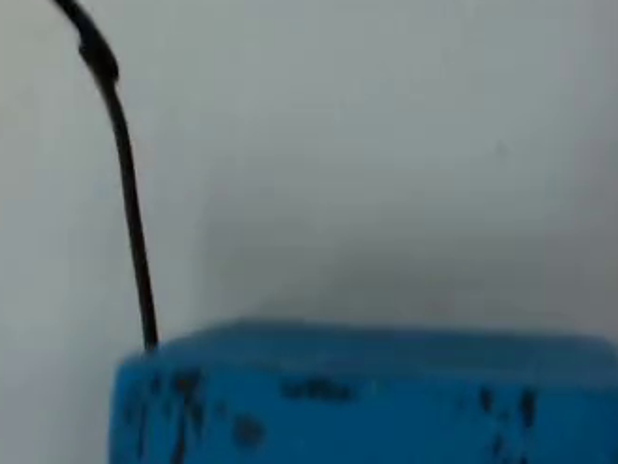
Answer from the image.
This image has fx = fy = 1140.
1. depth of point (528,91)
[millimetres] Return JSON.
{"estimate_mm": 148}
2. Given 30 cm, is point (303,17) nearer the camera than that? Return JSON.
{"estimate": true}
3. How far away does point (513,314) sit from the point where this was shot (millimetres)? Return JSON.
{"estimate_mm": 148}
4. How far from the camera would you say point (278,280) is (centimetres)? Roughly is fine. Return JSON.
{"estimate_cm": 15}
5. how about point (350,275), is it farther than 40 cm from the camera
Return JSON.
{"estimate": false}
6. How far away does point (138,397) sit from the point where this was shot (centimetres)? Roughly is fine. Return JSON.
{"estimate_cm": 10}
